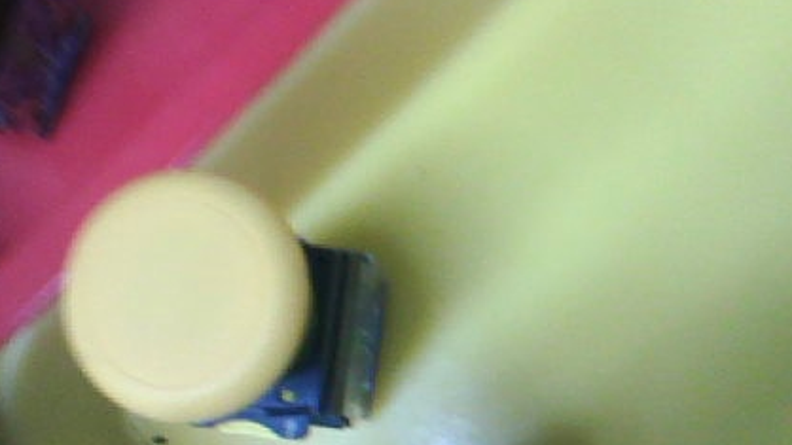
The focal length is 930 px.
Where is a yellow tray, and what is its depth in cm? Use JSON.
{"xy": [669, 148], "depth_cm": 20.8}
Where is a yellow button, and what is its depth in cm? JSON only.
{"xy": [186, 302], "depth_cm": 13.9}
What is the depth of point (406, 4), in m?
0.200
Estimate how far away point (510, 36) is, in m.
0.217
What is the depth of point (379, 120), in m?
0.217
